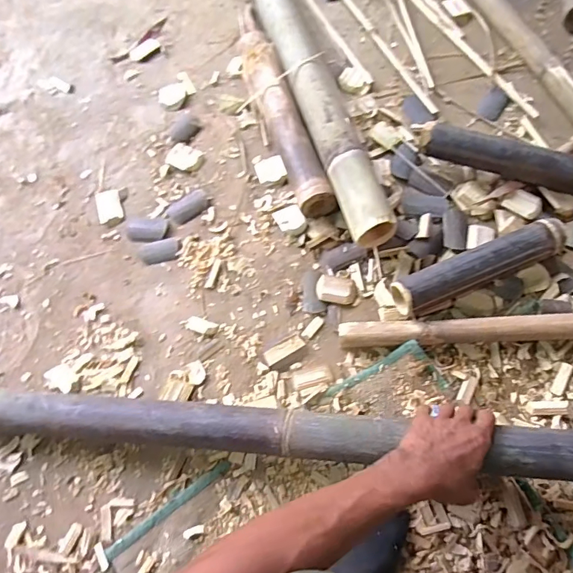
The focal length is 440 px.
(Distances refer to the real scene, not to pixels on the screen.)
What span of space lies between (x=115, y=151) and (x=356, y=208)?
1.582 ft

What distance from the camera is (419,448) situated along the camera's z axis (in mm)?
434

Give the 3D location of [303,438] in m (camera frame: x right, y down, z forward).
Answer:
(0.023, 0.189, 0.527)

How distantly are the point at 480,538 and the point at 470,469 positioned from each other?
0.535ft

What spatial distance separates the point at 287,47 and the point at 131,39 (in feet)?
1.18

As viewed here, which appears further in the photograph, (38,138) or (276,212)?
(38,138)

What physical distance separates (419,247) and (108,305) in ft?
1.66

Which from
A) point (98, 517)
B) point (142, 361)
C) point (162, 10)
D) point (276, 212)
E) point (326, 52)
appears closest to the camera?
point (98, 517)

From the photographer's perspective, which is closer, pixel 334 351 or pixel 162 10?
pixel 334 351

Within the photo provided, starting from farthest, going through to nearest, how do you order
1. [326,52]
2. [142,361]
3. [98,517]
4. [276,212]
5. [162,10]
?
[162,10] → [326,52] → [276,212] → [142,361] → [98,517]

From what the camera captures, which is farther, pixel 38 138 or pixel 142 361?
pixel 38 138

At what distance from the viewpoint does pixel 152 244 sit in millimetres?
776

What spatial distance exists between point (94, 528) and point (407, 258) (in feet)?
1.94

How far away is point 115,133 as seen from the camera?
0.89 meters

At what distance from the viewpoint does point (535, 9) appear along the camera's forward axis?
0.89 meters

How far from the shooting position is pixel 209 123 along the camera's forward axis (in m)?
0.87

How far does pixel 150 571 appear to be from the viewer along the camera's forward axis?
548 mm

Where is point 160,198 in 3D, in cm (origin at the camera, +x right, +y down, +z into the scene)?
(-21.4, -14.6, 81.7)

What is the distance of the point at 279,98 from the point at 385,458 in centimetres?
62.4

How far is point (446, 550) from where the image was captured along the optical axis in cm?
51.2

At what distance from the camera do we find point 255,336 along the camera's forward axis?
0.68 m

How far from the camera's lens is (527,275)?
64.9cm

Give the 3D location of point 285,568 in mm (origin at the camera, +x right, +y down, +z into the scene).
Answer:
(-1, 213, 313)
